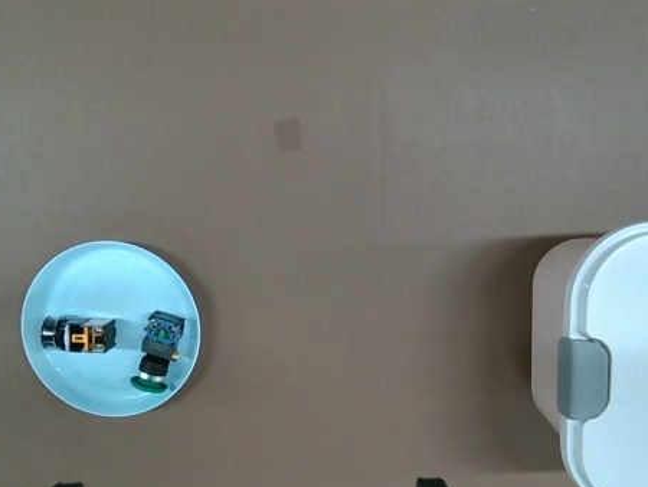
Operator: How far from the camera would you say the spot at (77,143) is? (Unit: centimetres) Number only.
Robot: 55.6
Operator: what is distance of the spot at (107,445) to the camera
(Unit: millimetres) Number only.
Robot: 583
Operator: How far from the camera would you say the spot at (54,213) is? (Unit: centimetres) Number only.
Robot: 56.1
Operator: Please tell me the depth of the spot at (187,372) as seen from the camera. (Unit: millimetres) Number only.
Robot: 559
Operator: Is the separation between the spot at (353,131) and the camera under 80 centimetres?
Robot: yep
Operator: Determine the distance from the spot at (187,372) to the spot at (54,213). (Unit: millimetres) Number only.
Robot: 214
